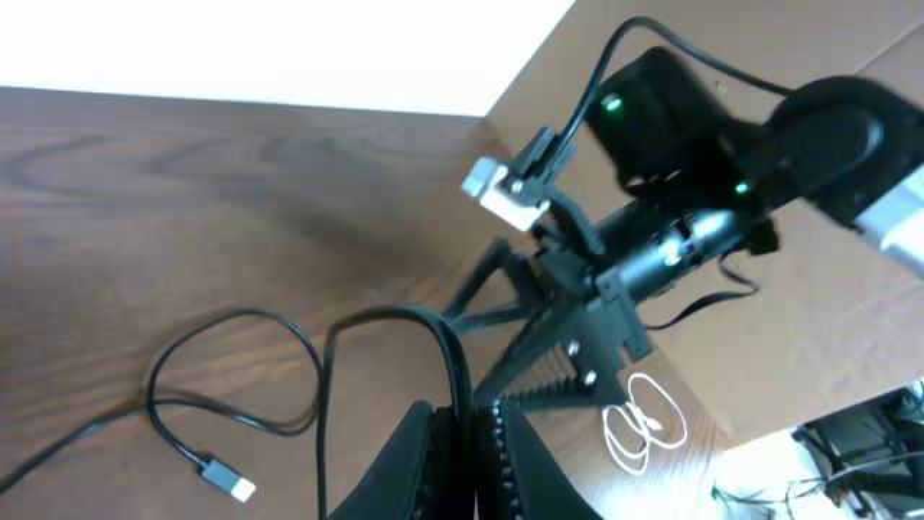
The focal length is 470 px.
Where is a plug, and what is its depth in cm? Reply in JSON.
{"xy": [223, 477], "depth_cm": 34.7}
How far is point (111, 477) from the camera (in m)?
0.313
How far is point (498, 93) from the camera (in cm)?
98.3
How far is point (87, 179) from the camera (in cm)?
42.0
